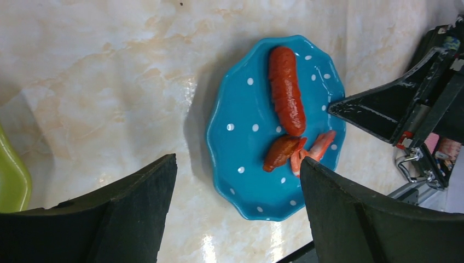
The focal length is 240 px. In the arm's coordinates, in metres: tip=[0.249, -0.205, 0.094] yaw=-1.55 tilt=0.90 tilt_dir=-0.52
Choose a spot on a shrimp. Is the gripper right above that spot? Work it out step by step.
Shrimp: pixel (324, 139)
Spot straight below the gripper: (187, 143)
Gap right in the image ≈ 0.171 m
Gap up in the image ≈ -0.009 m
Image right, in the arm's axes = (cos(yaw), sin(yaw)) = (cos(-1.55), sin(-1.55)) = (0.021, -1.000)
Image up, in the arm's axes = (-sin(yaw), cos(yaw)) = (1.000, 0.021)
Move = gap right × image right + gap up × image up = 0.171 × (0.021, -1.000) + (-0.009) × (1.000, 0.021) = (-0.005, -0.171) m
New position = tip + move = (0.249, -0.205) + (-0.005, -0.171) = (0.244, -0.376) m
Distance to move = √((-0.005)² + (-0.171)²) = 0.171 m
Lined up (within 0.02 m)? 0.171 ≥ 0.02, so no
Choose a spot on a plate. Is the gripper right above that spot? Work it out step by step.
Plate: pixel (244, 129)
Spot straight below the gripper: (187, 143)
Gap right in the image ≈ 0.056 m
Gap up in the image ≈ 0.011 m
Image right, in the arm's axes = (cos(yaw), sin(yaw)) = (cos(-1.55), sin(-1.55)) = (0.021, -1.000)
Image up, in the arm's axes = (-sin(yaw), cos(yaw)) = (1.000, 0.021)
Move = gap right × image right + gap up × image up = 0.056 × (0.021, -1.000) + 0.011 × (1.000, 0.021) = (0.012, -0.056) m
New position = tip + move = (0.249, -0.205) + (0.012, -0.056) = (0.261, -0.261) m
Distance to move = √(0.012² + (-0.056)²) = 0.057 m
Lined up (within 0.02 m)? 0.057 ≥ 0.02, so no
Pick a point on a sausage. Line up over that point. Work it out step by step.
Sausage: pixel (282, 59)
Spot straight below the gripper: (187, 143)
Gap right in the image ≈ 0.084 m
Gap up in the image ≈ 0.077 m
Image right, in the arm's axes = (cos(yaw), sin(yaw)) = (cos(-1.55), sin(-1.55)) = (0.021, -1.000)
Image up, in the arm's axes = (-sin(yaw), cos(yaw)) = (1.000, 0.021)
Move = gap right × image right + gap up × image up = 0.084 × (0.021, -1.000) + 0.077 × (1.000, 0.021) = (0.079, -0.082) m
New position = tip + move = (0.249, -0.205) + (0.079, -0.082) = (0.328, -0.287) m
Distance to move = √(0.079² + (-0.082)²) = 0.114 m
Lined up before the move (within 0.02 m)? 0.114 ≥ 0.02, so no
